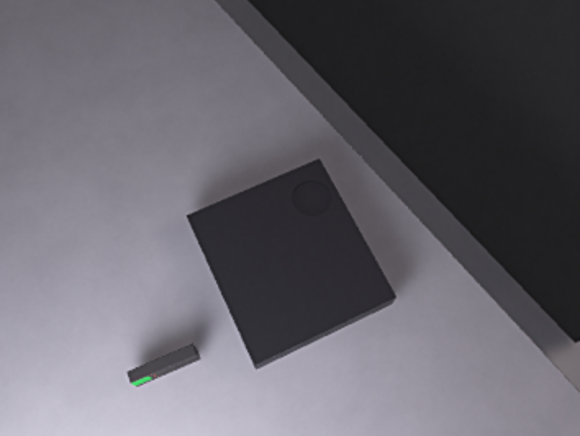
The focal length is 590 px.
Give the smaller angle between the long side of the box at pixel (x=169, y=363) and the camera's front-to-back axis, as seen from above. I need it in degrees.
66 deg
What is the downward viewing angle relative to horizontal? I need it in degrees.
68 deg
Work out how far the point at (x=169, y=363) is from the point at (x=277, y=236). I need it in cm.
19.6 centimetres
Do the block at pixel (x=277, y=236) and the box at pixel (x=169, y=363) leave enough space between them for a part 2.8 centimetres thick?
yes
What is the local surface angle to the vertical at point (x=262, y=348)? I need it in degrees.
89 deg
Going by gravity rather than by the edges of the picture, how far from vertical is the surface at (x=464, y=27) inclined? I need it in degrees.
0 deg
